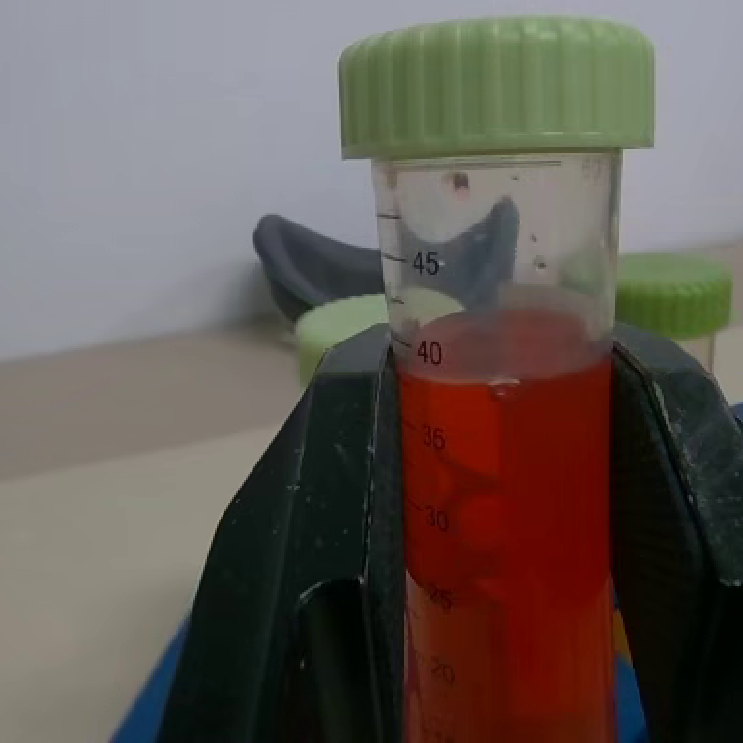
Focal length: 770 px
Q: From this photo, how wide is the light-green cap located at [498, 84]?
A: 1.1 centimeters.
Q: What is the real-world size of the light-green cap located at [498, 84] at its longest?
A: 3.1 centimeters.
